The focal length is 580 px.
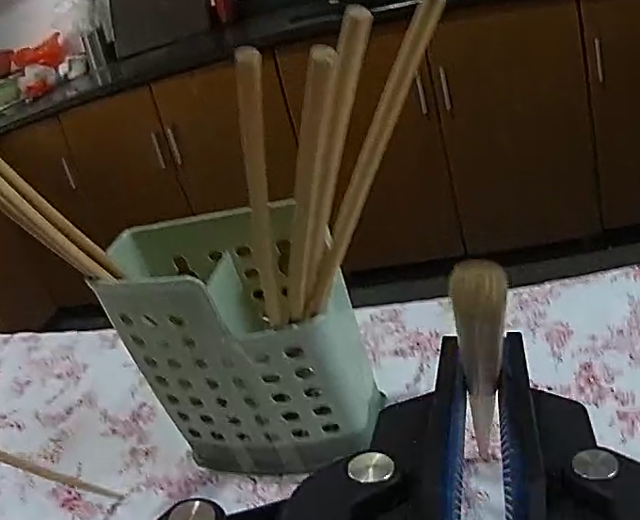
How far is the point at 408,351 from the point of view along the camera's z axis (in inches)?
15.79

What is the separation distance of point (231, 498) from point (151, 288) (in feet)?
0.455

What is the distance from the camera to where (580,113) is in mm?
1287

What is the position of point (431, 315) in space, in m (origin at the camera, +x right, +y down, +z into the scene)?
(0.083, 0.042, 0.430)

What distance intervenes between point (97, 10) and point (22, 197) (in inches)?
82.78

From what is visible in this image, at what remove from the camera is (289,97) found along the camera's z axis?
1.452 meters

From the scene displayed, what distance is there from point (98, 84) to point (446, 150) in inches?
41.94

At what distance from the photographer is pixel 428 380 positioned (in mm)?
370

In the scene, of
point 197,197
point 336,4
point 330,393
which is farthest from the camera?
point 197,197

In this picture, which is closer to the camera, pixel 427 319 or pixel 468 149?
pixel 427 319

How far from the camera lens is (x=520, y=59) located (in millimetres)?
1260

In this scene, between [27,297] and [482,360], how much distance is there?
2136mm

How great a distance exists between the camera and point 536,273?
1.491 m

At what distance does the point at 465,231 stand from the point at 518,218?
0.486 feet

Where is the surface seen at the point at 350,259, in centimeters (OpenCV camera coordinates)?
(8.8, -0.3, 167.2)

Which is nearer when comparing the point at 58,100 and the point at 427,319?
the point at 427,319

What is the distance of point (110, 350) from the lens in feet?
1.707

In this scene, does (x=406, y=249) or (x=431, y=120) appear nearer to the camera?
(x=431, y=120)

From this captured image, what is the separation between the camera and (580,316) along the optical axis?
0.372 m

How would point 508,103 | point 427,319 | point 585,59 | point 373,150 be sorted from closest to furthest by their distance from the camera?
point 373,150 → point 427,319 → point 585,59 → point 508,103

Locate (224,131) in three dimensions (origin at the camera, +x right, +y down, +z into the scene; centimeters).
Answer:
(-26.8, -33.7, 153.8)

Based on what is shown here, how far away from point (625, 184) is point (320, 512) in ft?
4.999

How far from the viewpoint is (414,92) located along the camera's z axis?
4.486 feet
